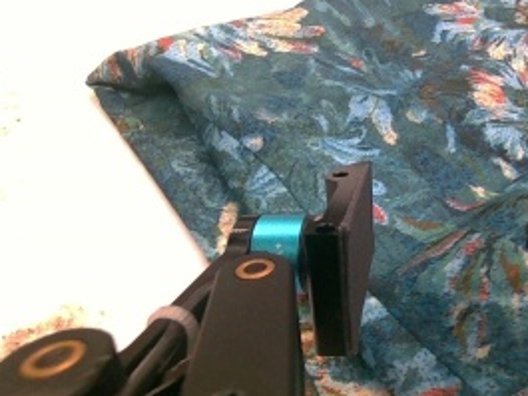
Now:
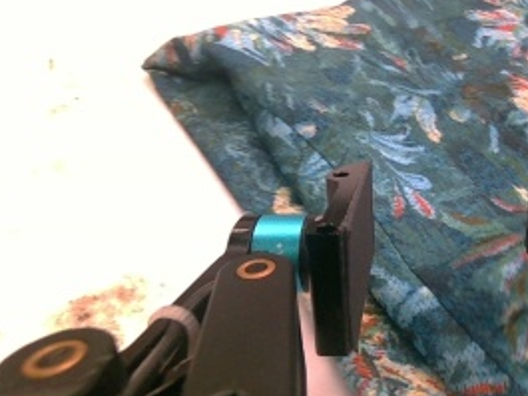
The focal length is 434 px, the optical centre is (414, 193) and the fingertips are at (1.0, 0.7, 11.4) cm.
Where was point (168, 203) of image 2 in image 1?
[111, 226]
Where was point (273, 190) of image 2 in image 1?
[220, 206]
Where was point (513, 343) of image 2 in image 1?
[463, 344]
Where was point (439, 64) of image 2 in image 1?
[397, 63]
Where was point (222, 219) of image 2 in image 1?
[167, 240]
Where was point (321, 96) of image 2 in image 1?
[272, 104]
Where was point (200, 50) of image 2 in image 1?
[141, 64]
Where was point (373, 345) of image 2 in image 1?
[315, 364]
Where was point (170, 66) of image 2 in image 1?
[115, 81]
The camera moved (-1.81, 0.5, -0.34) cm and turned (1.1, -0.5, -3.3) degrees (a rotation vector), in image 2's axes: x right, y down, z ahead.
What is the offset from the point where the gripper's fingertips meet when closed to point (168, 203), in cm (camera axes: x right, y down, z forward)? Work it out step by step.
Same point in image 1: (111, 226)
Lens distortion: small
Without the rotation = (111, 226) rotated by (-1.1, 0.5, 3.3) degrees = (115, 217)
Disparity in x = 115 − 168 = -53 px
Pixels from centre = 115 − 414 = -299 px
Depth = (focal length × move right − pixels from centre × move ahead) ÷ disparity = (434 × (-1.81) − (-299) × (-0.34)) ÷ (-53) = (-785.54 − 101.66) ÷ (-53) = -887.2 ÷ (-53) = 16.7 cm
Right of the camera = (x − centre x) × depth ÷ focal length = (168 − 414) × 16.7 ÷ 434 = -9.5 cm
Down from the camera = (y − centre y) × depth ÷ focal length = (203 − 193) × 16.7 ÷ 434 = 0.4 cm
From the fingertips = (right, down, depth) − fingertips = (-9.5, 0.4, 16.7) − (1.0, 0.7, 11.4) = (-10.5, -0.3, 5.3) cm
Between the fingers? no
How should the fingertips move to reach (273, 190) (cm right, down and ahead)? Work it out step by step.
Same point in image 1: (220, 206)
Lens distortion: small
Without the rotation = (220, 206) rotated by (-1.1, 0.5, 3.3) degrees = (224, 203)
Disparity in x = 224 − 273 = -49 px
Pixels from centre = 224 − 414 = -190 px
Depth = (focal length × move right − pixels from centre × move ahead) ÷ disparity = (434 × (-1.81) − (-190) × (-0.34)) ÷ (-49) = (-785.54 − 64.6) ÷ (-49) = -850.14 ÷ (-49) = 17.3 cm
Right of the camera = (x − centre x) × depth ÷ focal length = (273 − 414) × 17.3 ÷ 434 = -5.6 cm
Down from the camera = (y − centre y) × depth ÷ focal length = (190 − 193) × 17.3 ÷ 434 = -0.1 cm
From the fingertips = (right, down, depth) − fingertips = (-5.6, -0.1, 17.3) − (1.0, 0.7, 11.4) = (-6.6, -0.8, 5.9) cm
Between the fingers? no
